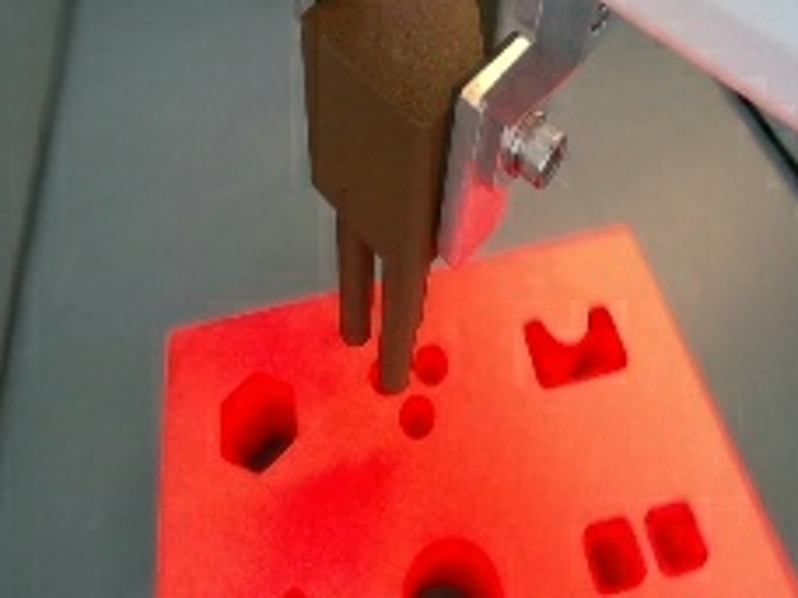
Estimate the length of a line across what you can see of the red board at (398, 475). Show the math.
True span ≈ 23.3 cm
Endpoints: (162, 475), (743, 475)
Apparent span = 743 − 162 = 581 px
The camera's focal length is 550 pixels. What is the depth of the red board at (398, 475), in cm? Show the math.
Distance = focal length × true span / apparent span = 550 × 23.3 / 581 = 22.1 cm
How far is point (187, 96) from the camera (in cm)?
41.6
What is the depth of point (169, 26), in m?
0.46
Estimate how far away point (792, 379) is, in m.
0.28
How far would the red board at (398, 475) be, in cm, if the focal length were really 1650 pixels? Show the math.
Distance = focal length × true span / apparent span = 1650 × 23.3 / 581 = 66.2 cm
